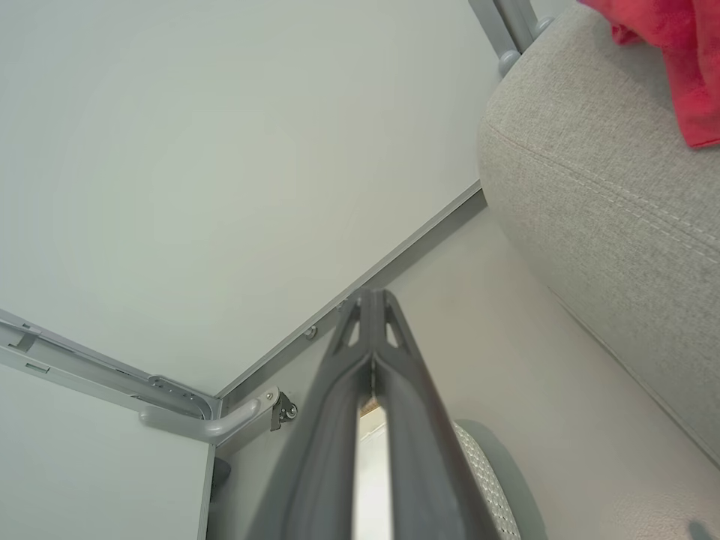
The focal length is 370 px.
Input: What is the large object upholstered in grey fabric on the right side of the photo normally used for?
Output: Sitting on
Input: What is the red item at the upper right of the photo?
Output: It is a piece of red fabric.
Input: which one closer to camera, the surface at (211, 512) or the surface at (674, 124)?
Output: Pretty sure it's the surface at (674, 124).
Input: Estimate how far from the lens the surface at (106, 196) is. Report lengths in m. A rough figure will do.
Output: The camera is 0.58 m from the surface at (106, 196).
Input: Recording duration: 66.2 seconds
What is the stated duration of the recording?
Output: The stated duration of the recording is 66.2 seconds.
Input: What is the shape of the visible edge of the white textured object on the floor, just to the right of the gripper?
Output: Curved
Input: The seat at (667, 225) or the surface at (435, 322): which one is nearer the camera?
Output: The closer one is the seat at (667, 225).
